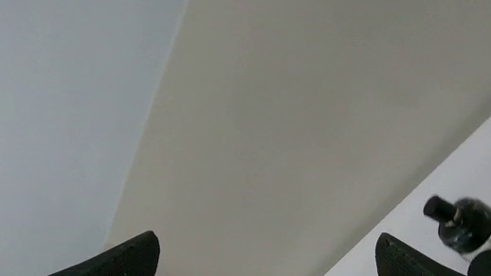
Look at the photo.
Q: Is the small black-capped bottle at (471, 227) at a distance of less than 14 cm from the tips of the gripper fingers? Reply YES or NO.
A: NO
